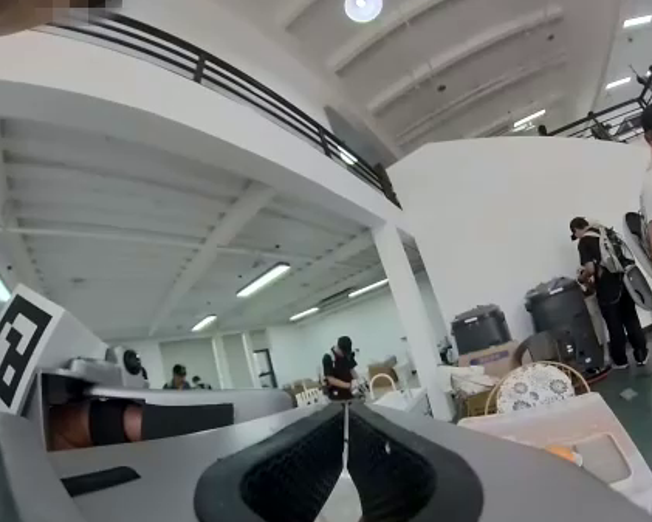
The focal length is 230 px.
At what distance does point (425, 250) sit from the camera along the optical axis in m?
3.21

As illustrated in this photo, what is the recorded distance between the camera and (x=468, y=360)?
73.53 inches

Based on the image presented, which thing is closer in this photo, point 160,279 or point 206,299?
point 160,279

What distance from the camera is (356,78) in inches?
179.60

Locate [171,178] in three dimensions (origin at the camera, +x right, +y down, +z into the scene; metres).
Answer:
(-1.206, -0.663, 1.650)

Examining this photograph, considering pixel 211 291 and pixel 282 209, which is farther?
pixel 211 291

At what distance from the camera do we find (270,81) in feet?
8.93

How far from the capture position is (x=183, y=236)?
2297mm

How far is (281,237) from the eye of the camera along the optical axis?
2.91m

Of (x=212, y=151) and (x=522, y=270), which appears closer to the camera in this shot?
(x=212, y=151)

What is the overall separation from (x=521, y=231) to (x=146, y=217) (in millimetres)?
4045

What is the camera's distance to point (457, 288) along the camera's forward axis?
9.228 feet

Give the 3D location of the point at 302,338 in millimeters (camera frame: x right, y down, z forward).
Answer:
(-637, 2054, 6012)

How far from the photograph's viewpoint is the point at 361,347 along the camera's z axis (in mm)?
5426

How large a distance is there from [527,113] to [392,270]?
289.35 inches

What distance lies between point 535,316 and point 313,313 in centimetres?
487.9

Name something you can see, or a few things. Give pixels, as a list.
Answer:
- food [561,453]
- table [614,443]

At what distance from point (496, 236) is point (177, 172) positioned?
3430mm
